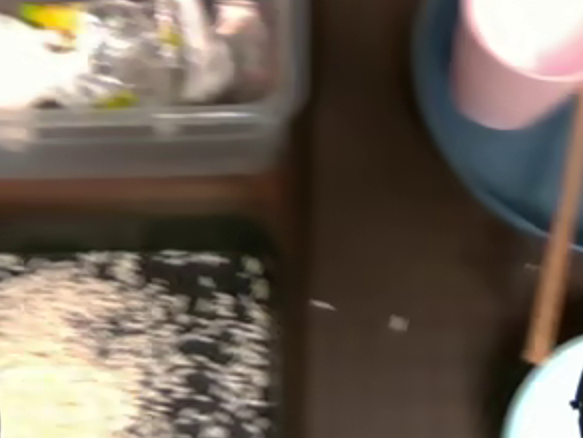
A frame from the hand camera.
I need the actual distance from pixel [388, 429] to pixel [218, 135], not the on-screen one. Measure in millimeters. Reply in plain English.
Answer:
In the real scene, pixel [388, 429] and pixel [218, 135] are separated by 164 mm, point to point.
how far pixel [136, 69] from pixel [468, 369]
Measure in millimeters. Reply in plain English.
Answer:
Between pixel [136, 69] and pixel [468, 369], the distance is 227 mm.
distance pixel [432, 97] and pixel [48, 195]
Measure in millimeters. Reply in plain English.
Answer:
The segment joining pixel [432, 97] and pixel [48, 195] has a length of 216 mm.
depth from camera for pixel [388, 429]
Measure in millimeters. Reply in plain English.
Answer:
In this image, the depth of pixel [388, 429] is roughly 325 mm.
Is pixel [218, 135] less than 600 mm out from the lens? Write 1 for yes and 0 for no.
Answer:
1
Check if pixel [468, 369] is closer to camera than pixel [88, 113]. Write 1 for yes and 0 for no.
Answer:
0
